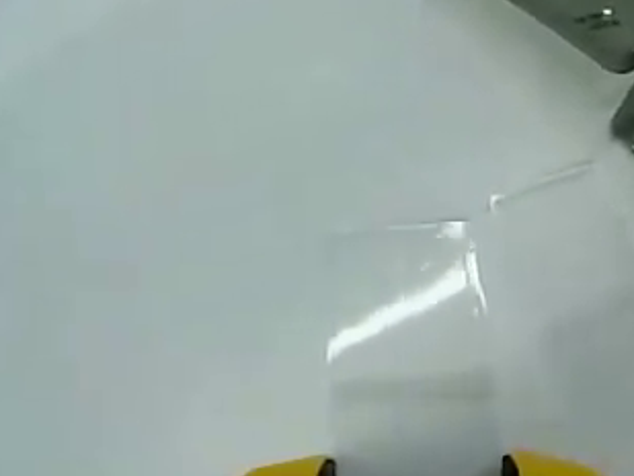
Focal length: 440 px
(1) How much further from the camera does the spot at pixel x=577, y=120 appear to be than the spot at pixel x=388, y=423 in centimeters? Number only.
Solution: 3.5
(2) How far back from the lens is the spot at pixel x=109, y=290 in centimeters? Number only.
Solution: 15.5
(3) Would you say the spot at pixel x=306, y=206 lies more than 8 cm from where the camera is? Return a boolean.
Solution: true
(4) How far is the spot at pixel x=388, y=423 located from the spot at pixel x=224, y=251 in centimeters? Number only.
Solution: 8.1
